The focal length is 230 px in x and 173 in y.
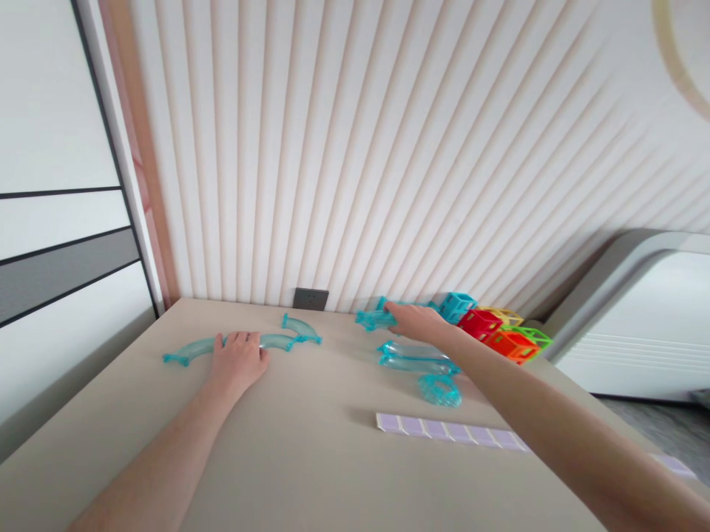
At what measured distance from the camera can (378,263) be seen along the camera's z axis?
1.912 feet

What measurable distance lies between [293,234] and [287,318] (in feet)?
0.911

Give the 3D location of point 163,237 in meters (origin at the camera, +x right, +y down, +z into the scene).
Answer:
(-0.449, -0.088, 0.454)

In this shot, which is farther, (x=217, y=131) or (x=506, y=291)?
(x=506, y=291)

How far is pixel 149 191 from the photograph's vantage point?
0.384 metres

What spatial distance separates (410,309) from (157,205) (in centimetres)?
59.6

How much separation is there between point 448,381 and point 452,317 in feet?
0.724

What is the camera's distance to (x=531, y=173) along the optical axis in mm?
491

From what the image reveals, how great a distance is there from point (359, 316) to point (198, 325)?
368mm

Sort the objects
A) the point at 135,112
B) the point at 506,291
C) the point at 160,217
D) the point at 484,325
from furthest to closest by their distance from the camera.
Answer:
the point at 506,291 → the point at 484,325 → the point at 160,217 → the point at 135,112

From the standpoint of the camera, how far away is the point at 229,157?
375mm

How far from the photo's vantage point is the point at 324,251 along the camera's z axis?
21.13 inches

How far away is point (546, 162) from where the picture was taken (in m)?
0.482

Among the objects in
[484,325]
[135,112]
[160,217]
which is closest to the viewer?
[135,112]

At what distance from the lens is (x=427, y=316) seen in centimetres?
45.6

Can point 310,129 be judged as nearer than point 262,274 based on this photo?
Yes

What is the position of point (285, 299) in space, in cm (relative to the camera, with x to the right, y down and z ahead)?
(-19.4, 12.4, 61.7)

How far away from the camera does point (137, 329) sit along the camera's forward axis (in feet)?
1.400

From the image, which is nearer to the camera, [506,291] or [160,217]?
[160,217]

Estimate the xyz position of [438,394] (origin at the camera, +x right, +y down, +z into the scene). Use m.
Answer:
(0.138, 0.297, 0.456)

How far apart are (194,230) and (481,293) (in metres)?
0.745

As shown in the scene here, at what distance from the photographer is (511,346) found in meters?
0.500

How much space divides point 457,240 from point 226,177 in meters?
0.521
